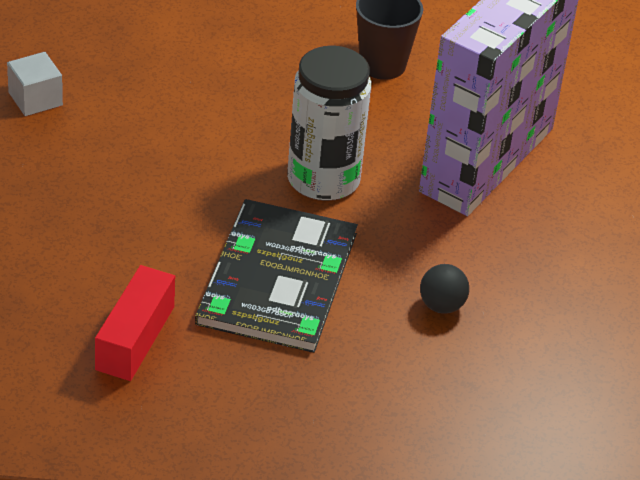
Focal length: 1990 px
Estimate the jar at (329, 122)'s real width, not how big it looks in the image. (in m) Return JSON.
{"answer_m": 0.07}
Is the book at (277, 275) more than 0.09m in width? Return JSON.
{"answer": true}
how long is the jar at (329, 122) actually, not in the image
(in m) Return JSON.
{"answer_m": 0.16}
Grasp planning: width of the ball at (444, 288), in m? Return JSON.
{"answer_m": 0.05}
